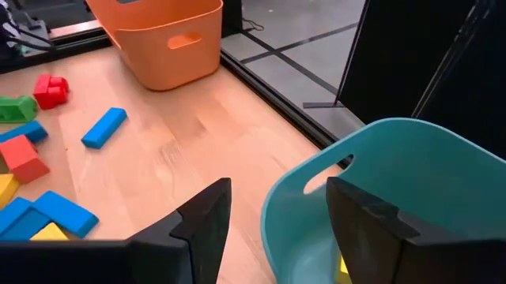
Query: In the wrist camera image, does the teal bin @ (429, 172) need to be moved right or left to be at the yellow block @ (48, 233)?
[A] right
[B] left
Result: B
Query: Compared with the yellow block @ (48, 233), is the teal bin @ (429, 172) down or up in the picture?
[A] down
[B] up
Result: B
